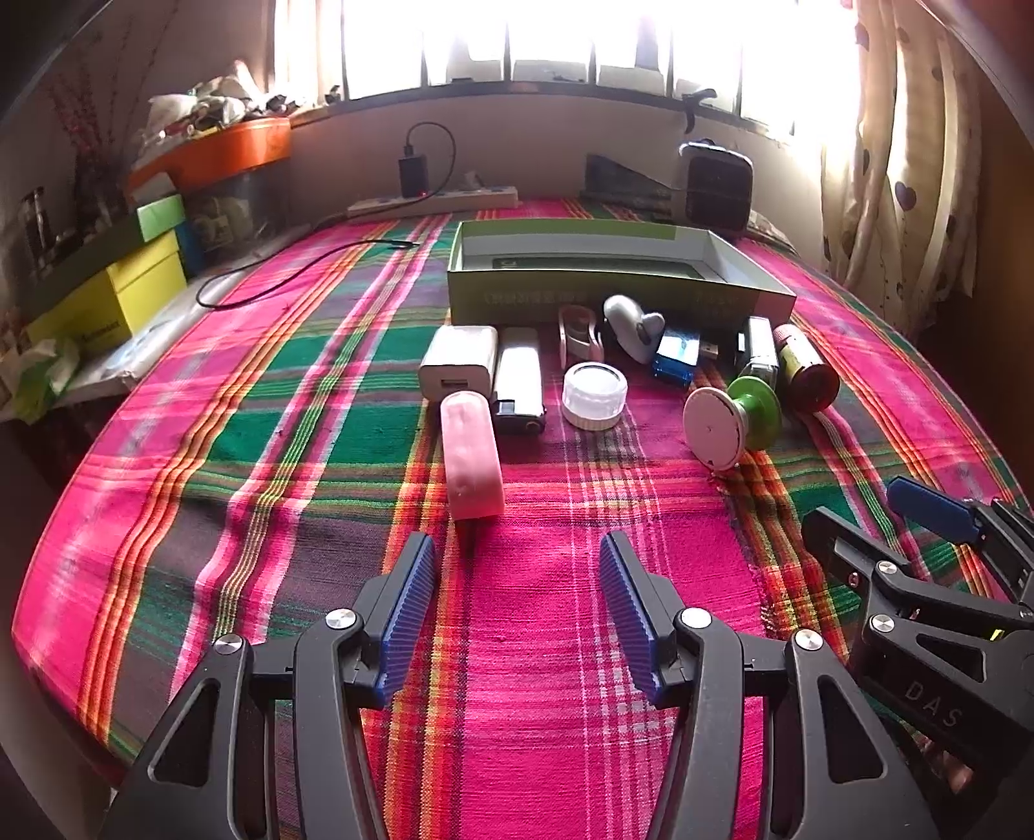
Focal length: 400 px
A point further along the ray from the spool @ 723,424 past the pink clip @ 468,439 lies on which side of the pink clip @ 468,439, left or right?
left
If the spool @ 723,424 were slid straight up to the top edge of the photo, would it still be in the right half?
yes
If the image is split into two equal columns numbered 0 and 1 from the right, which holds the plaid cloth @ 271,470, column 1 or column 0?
column 1
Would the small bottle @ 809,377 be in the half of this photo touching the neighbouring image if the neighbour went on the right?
yes
